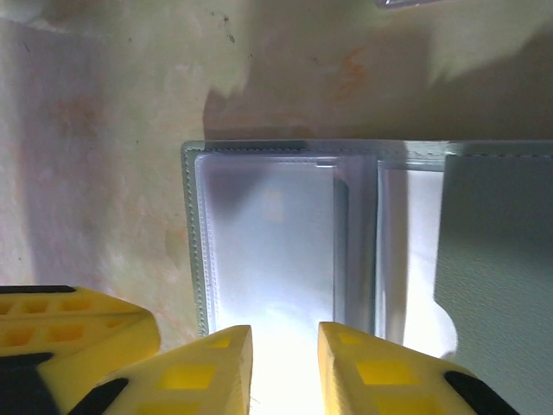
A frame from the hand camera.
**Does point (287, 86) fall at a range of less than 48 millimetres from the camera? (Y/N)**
N

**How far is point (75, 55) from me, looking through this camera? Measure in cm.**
I'd estimate 19.0 centimetres.

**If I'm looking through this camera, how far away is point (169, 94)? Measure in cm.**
It's roughly 14.8 centimetres from the lens.

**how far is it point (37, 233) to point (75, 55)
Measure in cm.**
Roughly 17.5 centimetres in a straight line.

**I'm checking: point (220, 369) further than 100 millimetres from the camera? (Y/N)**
N

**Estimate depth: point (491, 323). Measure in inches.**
That's 3.2 inches.

